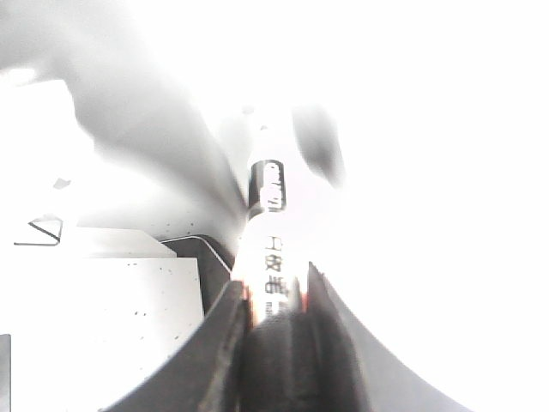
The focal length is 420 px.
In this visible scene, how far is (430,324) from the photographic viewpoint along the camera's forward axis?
356 mm

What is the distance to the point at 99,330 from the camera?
58.7 cm

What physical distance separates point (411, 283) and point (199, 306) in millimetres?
586

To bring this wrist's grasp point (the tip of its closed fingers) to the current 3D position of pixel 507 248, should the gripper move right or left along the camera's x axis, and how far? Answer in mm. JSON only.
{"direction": "right", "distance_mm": 162}

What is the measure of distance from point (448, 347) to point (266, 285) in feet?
0.956

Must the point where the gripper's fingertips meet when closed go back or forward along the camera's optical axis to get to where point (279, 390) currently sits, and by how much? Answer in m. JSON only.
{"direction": "back", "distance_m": 0.041}

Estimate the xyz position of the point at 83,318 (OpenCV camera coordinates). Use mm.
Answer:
(-249, 163, 565)

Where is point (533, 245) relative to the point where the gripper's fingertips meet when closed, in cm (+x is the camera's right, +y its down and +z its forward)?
(17.1, 0.1, 16.7)

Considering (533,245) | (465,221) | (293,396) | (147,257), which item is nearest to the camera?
(293,396)

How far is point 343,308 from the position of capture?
0.094 metres

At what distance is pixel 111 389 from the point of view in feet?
1.915

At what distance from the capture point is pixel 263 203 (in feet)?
0.455

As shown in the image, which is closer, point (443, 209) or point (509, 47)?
point (509, 47)

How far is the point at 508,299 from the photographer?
29.8 cm

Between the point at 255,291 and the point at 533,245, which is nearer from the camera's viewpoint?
the point at 255,291

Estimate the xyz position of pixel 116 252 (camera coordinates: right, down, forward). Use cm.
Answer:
(-26.7, 9.7, 72.8)

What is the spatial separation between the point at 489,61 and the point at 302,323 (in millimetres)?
296

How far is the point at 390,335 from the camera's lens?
0.390m

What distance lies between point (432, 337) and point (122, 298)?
18.43 inches

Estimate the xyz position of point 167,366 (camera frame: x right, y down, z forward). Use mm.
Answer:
(-18, 30, 75)

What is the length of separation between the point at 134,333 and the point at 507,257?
0.545 m

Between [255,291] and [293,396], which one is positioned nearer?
[293,396]

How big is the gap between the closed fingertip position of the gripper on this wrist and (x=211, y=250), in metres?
0.897

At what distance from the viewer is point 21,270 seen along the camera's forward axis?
0.492 metres

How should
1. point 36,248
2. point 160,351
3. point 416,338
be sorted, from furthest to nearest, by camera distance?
1. point 160,351
2. point 36,248
3. point 416,338

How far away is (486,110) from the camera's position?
31.3cm

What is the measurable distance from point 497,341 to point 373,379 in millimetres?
288
